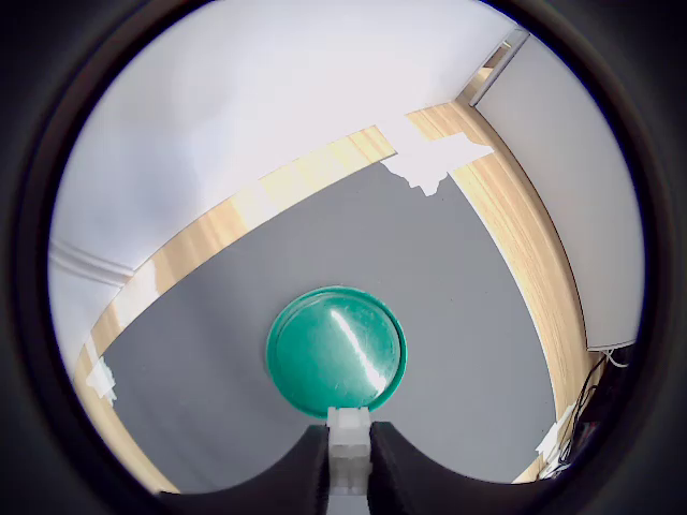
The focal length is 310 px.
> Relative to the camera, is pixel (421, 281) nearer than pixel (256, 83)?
No.
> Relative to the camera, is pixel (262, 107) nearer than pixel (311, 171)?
Yes.
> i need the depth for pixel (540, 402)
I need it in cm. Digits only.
19
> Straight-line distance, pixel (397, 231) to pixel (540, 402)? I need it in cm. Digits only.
23
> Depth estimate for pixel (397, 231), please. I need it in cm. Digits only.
21
